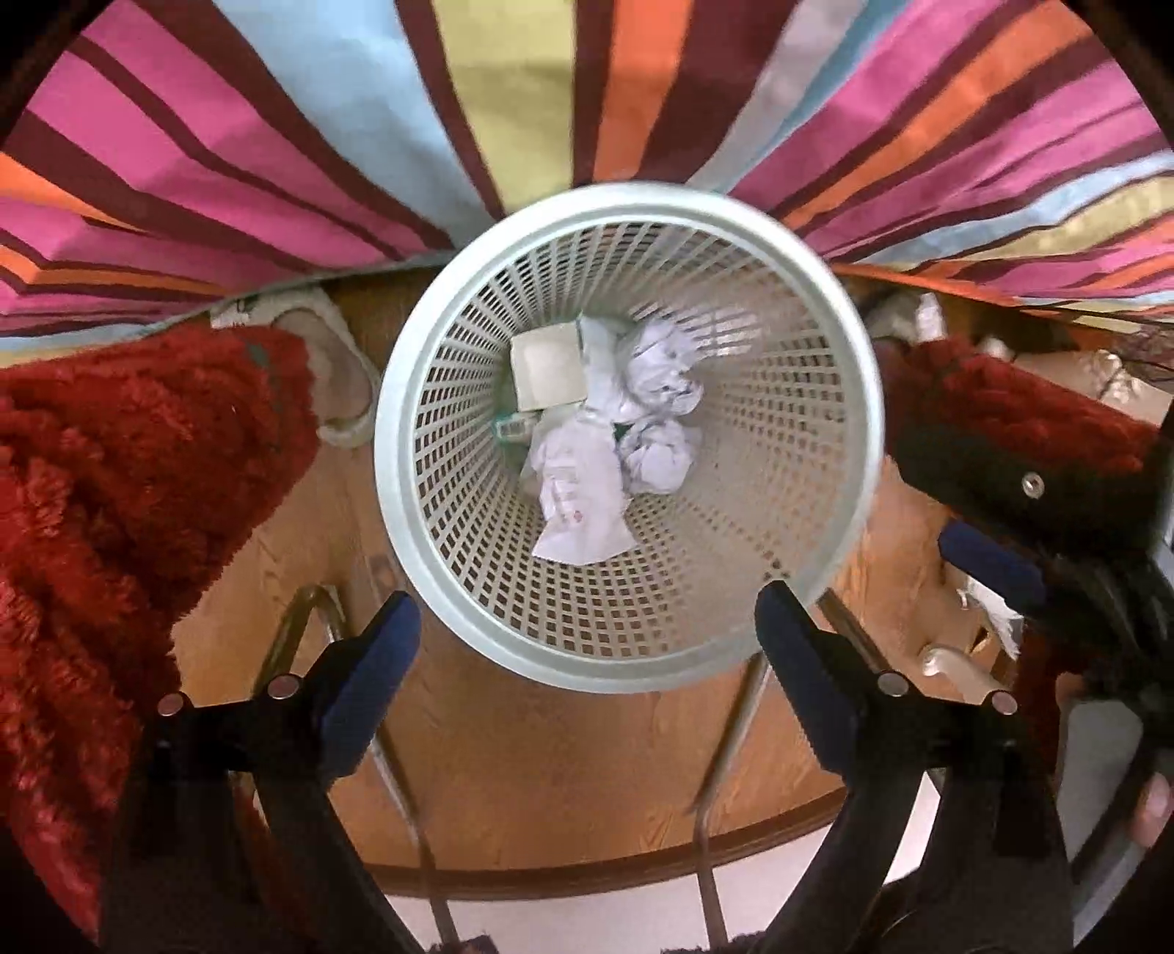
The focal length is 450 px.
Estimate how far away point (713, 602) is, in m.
0.25
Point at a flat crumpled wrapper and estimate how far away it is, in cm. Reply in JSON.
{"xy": [579, 492], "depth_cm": 29.1}
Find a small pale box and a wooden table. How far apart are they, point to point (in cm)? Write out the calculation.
Small pale box: at (547, 366), depth: about 30.8 cm
Wooden table: at (573, 770), depth: about 51.9 cm
Difference in the image plane: about 47.4 cm
Depth difference = 51.9 - 30.8 = 21.1 cm
Straight-line distance = sqrt(difference in the image plane^2 + depth difference^2) = sqrt(47.4^2 + 21.1^2) = 51.9 cm
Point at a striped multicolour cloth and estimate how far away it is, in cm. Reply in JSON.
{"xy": [513, 96], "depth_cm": 8.6}
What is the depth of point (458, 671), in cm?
45.6
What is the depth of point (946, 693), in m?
0.63
